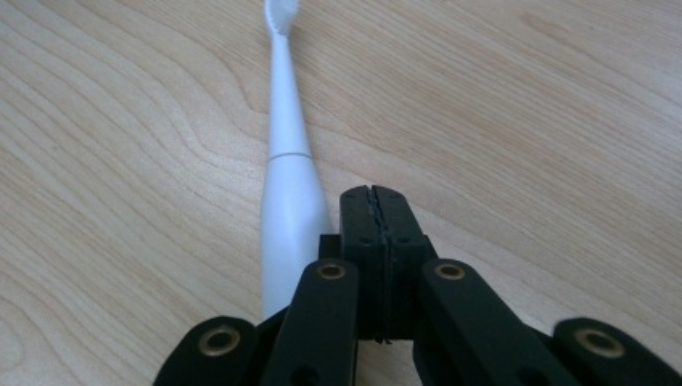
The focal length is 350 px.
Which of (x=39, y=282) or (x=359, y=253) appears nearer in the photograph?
(x=359, y=253)

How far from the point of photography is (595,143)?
0.134 meters

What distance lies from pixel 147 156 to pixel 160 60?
0.048m

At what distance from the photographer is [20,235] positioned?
12.9 cm

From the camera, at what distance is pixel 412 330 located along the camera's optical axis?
7.7 centimetres

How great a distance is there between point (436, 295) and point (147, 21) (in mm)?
177

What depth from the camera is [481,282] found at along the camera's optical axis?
6.7 centimetres

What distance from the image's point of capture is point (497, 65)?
14.8 cm

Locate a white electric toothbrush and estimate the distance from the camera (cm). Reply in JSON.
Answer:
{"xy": [290, 193], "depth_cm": 9.7}

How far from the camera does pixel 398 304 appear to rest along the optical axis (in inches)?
3.00

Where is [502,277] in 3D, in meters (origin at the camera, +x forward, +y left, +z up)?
(0.119, -0.055, -0.029)

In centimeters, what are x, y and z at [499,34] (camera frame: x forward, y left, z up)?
(15.3, -7.0, 7.0)

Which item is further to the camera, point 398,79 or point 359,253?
point 398,79

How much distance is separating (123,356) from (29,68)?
13.6 cm

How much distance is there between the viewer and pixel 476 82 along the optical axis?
0.145m

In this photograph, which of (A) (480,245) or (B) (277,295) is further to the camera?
(A) (480,245)

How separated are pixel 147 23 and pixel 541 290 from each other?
0.199 m

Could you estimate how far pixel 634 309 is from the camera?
114 millimetres
